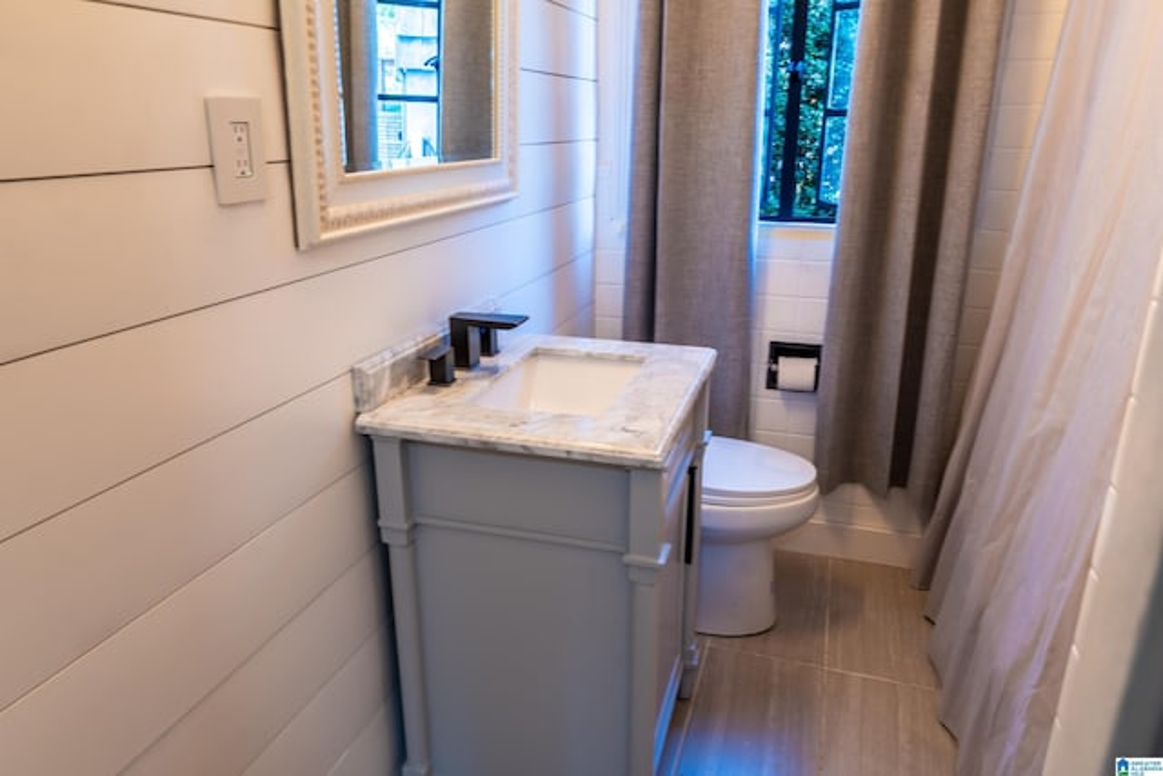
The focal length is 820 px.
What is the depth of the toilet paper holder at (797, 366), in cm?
259.2
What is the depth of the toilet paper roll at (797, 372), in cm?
255.9
